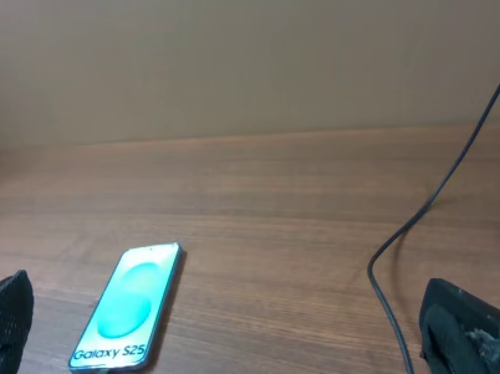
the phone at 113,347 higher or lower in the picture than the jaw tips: Lower
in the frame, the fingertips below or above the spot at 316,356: Above
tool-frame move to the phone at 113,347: Left 9.3 centimeters, down 20.8 centimeters, forward 15.5 centimeters
